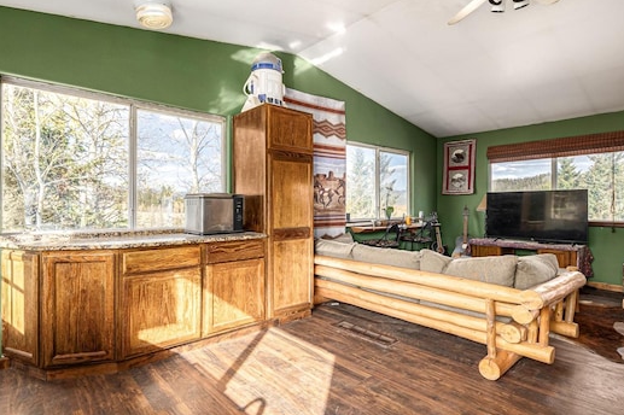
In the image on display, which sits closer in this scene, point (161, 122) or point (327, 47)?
point (161, 122)

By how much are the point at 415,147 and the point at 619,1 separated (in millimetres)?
3457

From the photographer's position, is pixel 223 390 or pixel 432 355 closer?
pixel 223 390

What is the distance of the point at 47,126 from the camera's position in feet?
8.84

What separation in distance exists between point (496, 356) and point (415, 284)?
31.3 inches

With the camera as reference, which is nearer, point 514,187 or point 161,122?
point 161,122

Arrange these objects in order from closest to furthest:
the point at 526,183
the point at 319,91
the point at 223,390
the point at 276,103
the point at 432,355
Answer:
the point at 223,390 → the point at 432,355 → the point at 276,103 → the point at 319,91 → the point at 526,183

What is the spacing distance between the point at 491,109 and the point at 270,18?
382 centimetres

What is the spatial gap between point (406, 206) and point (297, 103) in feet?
9.75

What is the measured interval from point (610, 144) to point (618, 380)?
156 inches

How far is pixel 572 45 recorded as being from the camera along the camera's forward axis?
3809 millimetres

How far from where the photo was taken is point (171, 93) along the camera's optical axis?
3319 millimetres

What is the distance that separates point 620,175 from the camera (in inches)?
207

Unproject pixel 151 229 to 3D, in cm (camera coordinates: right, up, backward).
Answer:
(-152, -21, -319)

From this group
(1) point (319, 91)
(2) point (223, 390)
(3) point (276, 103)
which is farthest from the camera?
(1) point (319, 91)

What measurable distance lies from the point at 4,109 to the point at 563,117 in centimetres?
686

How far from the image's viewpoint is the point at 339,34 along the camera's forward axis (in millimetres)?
3902

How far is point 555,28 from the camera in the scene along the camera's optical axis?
3570 millimetres

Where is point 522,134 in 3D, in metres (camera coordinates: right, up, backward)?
(3.42, 1.19, -6.07)

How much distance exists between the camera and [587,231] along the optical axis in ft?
17.0

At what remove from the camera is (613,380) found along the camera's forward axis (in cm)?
256

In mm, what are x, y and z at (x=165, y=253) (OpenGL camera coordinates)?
(-1151, -365, -2662)

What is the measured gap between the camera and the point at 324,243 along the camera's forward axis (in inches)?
160
